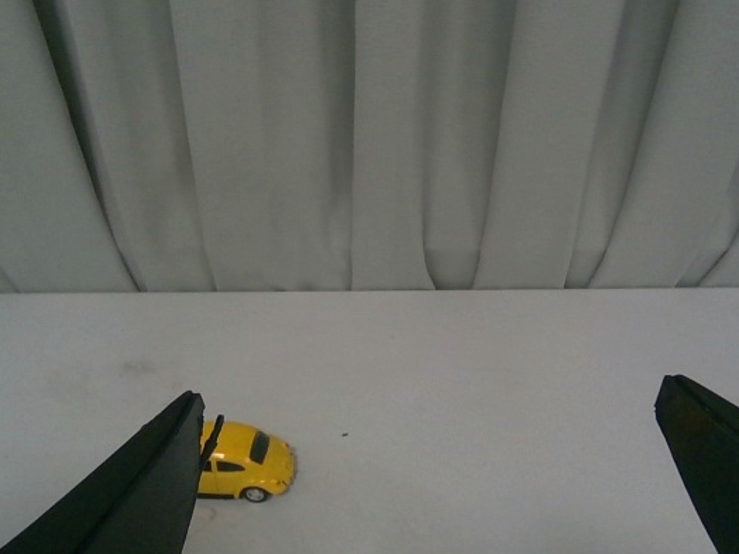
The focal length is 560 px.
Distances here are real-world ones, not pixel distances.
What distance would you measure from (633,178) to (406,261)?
0.222 metres

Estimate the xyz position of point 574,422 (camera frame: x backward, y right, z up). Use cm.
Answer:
(-44.1, 16.0, -11.4)

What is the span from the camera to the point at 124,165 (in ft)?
1.632

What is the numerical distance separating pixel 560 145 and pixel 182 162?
1.086 feet

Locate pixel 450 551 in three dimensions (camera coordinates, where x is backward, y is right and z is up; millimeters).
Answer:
(-348, 50, -170)

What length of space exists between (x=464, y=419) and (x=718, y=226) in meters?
0.324

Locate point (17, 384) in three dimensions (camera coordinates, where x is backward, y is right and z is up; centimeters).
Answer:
(-48.5, -30.8, -9.4)

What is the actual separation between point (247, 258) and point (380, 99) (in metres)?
0.215

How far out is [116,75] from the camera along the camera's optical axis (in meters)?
0.448

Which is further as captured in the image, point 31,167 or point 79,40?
point 31,167

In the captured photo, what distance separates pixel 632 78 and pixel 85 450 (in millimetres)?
525

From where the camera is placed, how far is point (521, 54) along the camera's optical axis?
0.426 meters

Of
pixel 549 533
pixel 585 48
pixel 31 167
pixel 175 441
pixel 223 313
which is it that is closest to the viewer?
pixel 175 441

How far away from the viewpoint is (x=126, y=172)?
502 millimetres

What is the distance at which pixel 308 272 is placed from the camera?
0.583 metres

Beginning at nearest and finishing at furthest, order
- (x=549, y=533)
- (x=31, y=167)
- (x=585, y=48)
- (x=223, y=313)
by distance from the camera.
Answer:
(x=549, y=533) < (x=585, y=48) < (x=31, y=167) < (x=223, y=313)

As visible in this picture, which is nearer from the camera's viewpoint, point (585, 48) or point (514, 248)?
point (585, 48)

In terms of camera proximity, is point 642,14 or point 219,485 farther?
point 642,14

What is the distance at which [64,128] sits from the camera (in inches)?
18.85

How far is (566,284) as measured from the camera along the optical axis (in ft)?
1.958

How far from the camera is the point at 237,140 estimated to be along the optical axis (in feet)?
1.554

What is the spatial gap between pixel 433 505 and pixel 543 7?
1.183ft

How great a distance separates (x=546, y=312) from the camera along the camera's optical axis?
22.45 inches
